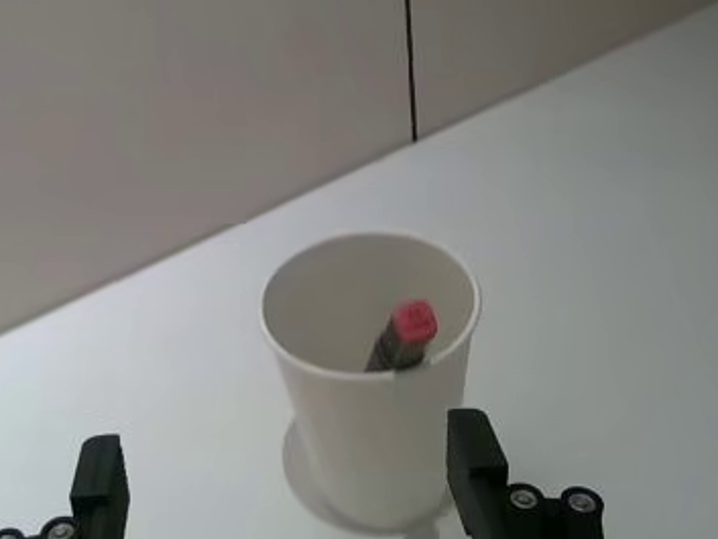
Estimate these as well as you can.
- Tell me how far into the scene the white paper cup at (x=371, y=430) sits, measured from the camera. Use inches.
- The z-distance from the camera to the white paper cup at (x=371, y=430) is 12.0 in.
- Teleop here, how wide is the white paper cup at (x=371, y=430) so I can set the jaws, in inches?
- For the white paper cup at (x=371, y=430), the width is 2.8 in.
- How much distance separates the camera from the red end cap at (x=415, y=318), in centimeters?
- The distance between the lens and the red end cap at (x=415, y=318) is 25.2 cm.
